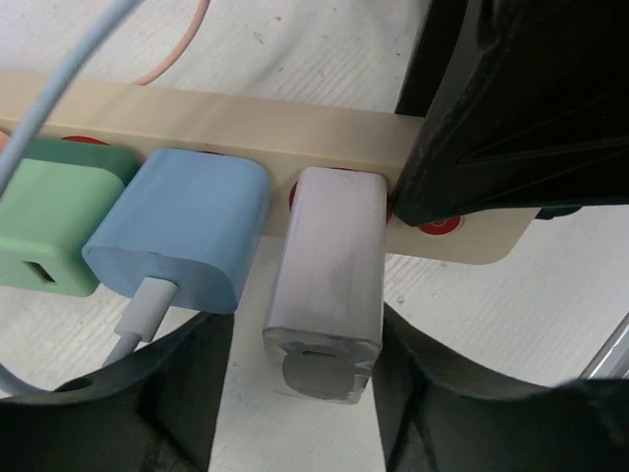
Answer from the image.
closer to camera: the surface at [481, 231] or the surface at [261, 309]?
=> The surface at [481, 231] sits closer.
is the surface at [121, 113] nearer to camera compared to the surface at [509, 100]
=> No
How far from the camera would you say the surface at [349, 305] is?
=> 9.2 cm or so.
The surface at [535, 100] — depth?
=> It's roughly 7.8 cm from the lens.
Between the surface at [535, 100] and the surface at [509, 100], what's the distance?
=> Just about 0.5 cm.
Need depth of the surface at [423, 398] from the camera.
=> Close to 7.3 cm.
